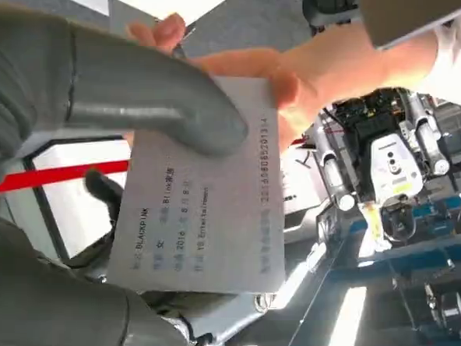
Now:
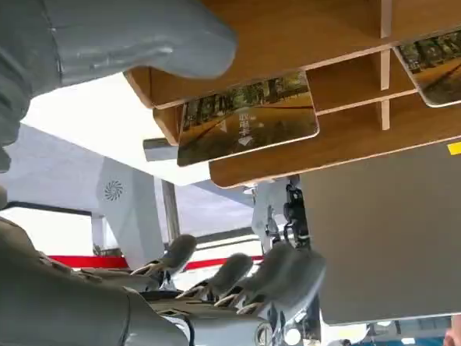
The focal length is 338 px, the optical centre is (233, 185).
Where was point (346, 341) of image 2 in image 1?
[403, 196]
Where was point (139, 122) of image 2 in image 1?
out of view
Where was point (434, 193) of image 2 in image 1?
out of view
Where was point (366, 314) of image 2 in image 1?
[436, 10]
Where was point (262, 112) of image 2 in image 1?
out of view
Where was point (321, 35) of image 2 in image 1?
out of view
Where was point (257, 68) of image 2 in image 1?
out of view
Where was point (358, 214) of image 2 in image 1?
out of view
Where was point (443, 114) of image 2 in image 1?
out of view
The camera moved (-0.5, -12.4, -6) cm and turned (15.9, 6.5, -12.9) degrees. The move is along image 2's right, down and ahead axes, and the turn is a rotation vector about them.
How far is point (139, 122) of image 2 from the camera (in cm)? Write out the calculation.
In image 1: out of view, so can't triangulate
Estimated depth ≈ 41.1 cm
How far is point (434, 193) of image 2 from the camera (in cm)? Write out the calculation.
In image 1: out of view, so can't triangulate
Estimated depth ≈ 30.5 cm
